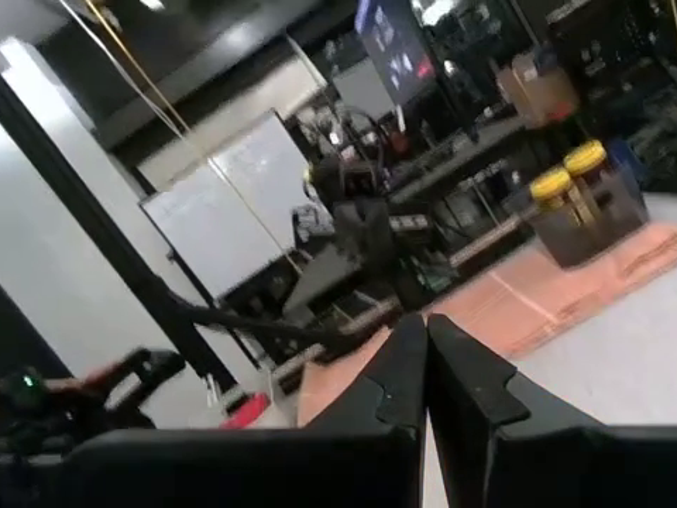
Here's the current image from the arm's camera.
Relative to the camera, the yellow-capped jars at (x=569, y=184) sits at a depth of 21 inches.
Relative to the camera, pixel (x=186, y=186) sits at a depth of 131 inches.
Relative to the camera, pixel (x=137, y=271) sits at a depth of 31 inches.
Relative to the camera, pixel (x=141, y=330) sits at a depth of 123 inches.
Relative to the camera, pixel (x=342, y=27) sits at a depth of 137 inches.
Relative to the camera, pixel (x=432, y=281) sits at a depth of 32 inches.
